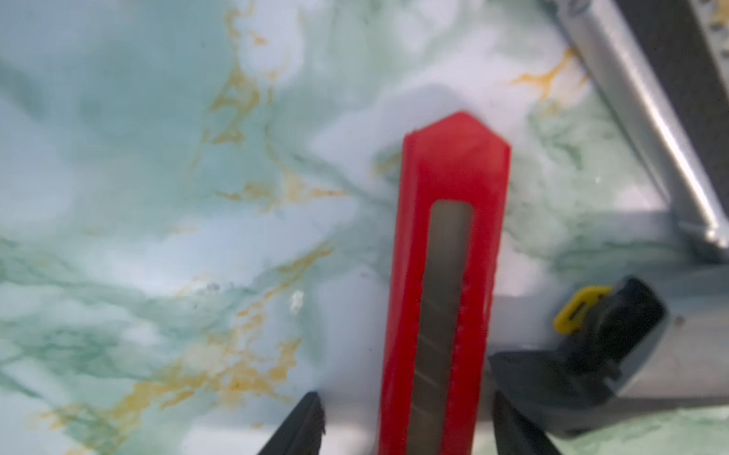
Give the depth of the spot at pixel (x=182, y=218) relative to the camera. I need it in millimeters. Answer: 89mm
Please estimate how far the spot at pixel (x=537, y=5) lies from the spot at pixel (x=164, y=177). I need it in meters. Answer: 0.10m
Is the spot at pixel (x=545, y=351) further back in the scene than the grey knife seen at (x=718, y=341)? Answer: yes
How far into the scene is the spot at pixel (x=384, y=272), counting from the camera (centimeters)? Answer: 9cm
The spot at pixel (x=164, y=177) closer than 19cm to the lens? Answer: yes
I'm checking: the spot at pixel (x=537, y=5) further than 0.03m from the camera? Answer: yes
